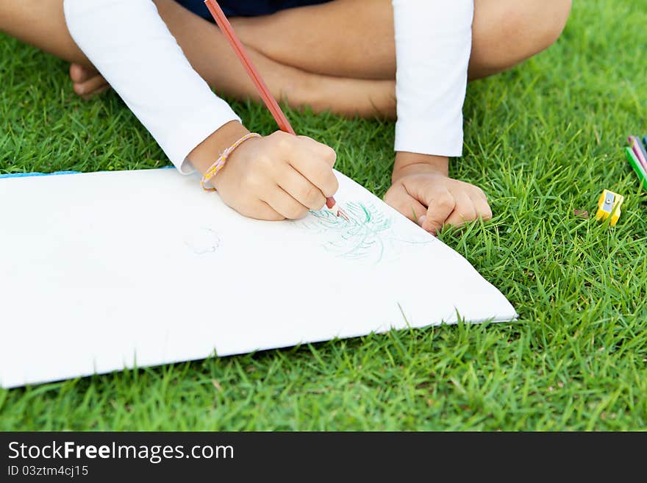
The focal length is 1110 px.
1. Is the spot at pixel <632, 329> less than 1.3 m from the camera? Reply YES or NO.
YES
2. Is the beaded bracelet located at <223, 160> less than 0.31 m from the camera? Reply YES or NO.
NO
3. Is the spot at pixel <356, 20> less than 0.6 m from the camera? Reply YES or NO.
NO
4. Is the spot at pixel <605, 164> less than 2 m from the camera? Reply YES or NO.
YES
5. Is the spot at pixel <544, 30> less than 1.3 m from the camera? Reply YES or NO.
YES
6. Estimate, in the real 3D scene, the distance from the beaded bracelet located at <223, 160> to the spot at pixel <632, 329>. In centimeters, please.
about 29.4 cm
